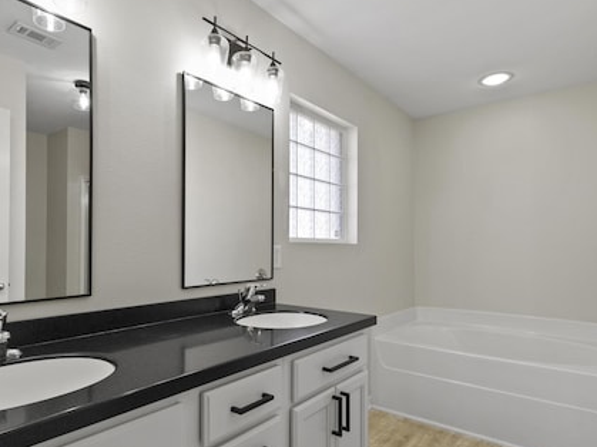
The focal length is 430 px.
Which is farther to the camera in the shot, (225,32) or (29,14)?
(225,32)

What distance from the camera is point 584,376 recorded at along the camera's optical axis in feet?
8.26

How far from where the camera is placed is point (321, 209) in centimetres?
285

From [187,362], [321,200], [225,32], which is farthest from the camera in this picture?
[321,200]

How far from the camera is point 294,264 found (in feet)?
7.81

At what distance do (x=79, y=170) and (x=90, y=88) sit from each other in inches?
11.1

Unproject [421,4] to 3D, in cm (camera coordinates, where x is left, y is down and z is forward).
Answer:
(-60, -109, 225)

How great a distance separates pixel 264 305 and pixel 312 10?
1532 millimetres

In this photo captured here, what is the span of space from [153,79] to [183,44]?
242 mm

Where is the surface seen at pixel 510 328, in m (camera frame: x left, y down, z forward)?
(-1.66, 0.84, 3.58)

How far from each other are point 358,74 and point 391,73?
22 cm

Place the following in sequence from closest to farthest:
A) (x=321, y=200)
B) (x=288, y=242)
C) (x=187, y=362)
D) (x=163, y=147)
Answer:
1. (x=187, y=362)
2. (x=163, y=147)
3. (x=288, y=242)
4. (x=321, y=200)

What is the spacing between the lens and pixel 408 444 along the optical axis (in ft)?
8.53

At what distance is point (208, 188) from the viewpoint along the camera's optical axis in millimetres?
1850

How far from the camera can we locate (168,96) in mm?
1681

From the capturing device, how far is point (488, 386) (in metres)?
2.75

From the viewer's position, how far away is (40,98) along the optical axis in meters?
1.26

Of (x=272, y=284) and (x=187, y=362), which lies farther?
(x=272, y=284)

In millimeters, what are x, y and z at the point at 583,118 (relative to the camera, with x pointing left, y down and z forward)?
(-2046, -756, 3395)

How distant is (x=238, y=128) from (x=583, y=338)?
295 centimetres

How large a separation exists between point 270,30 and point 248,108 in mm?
492

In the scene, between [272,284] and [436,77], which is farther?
[436,77]

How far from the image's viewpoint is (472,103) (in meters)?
3.73
